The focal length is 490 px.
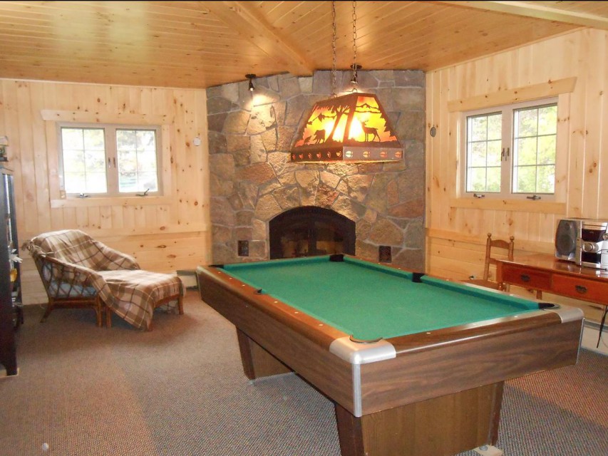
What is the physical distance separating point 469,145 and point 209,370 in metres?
3.27

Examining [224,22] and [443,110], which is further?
[443,110]

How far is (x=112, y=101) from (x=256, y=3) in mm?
3252

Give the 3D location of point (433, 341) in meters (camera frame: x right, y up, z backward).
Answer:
(0.49, -0.43, -1.84)

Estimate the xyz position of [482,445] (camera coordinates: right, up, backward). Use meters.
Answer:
(0.92, -1.13, -2.53)

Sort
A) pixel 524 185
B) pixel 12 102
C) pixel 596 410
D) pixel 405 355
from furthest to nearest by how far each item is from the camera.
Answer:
pixel 12 102
pixel 524 185
pixel 596 410
pixel 405 355

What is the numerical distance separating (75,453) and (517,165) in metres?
4.04

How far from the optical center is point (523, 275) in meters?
3.57

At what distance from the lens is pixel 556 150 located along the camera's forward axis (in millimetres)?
3994

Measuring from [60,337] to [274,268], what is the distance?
7.36ft

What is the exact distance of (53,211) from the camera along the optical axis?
545cm

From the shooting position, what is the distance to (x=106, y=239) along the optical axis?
5.70 m

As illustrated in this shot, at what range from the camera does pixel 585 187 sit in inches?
149

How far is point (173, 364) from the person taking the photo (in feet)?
12.2

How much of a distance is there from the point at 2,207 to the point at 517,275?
3743 millimetres

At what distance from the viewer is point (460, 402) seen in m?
2.42

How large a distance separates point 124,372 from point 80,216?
2632 mm

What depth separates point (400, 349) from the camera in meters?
1.77

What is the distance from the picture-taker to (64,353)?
3.99 metres

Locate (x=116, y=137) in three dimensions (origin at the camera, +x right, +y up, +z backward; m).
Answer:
(-2.20, 1.07, -5.76)

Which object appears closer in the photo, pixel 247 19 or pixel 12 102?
pixel 247 19

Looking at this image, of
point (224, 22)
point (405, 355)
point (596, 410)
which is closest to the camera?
point (405, 355)

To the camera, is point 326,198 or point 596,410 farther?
point 326,198
